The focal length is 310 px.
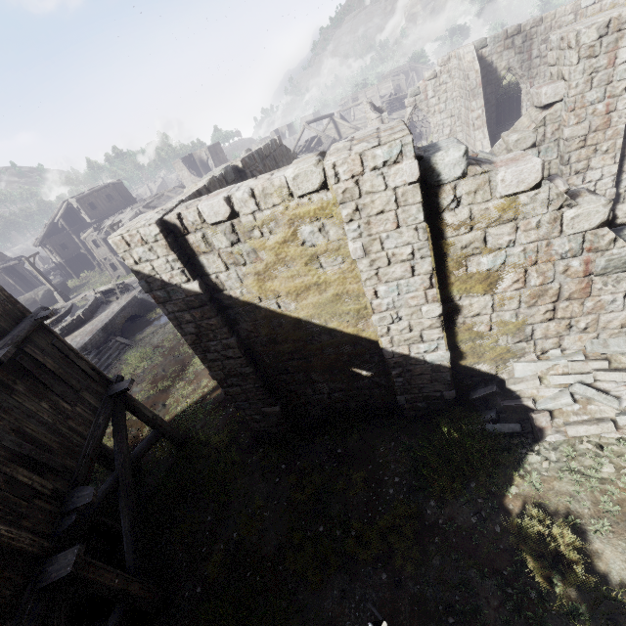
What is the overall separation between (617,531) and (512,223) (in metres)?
4.98

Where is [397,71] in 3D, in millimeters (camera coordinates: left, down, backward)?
(-21574, -61481, -79812)

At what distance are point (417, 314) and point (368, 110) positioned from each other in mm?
19460

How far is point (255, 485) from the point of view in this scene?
360 inches

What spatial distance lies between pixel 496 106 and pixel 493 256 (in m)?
22.2

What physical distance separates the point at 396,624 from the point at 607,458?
4609 millimetres

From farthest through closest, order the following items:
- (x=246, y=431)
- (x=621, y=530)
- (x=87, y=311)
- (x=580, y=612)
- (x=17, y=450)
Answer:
(x=87, y=311) > (x=246, y=431) > (x=17, y=450) > (x=621, y=530) > (x=580, y=612)

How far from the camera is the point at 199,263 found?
6.67 metres

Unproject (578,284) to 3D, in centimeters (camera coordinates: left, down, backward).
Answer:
(-490, -53, -577)

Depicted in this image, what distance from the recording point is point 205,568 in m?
7.76

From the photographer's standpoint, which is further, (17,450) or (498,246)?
(17,450)

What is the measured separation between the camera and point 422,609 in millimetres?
5191

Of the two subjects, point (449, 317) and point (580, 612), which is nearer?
point (580, 612)

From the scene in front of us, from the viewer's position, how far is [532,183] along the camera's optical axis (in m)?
4.84

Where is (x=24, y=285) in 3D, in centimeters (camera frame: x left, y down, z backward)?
(3954, -383, -4297)

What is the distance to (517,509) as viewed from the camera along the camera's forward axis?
559cm

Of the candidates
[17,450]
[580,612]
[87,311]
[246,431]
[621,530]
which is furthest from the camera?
[87,311]

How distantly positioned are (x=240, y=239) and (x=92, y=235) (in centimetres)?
3418

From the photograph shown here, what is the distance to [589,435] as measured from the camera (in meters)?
5.86

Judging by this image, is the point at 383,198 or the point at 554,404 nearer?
the point at 383,198

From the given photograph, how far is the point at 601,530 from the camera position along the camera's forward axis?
480cm

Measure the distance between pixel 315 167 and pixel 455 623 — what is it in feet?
24.7

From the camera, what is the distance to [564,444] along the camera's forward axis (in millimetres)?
5957
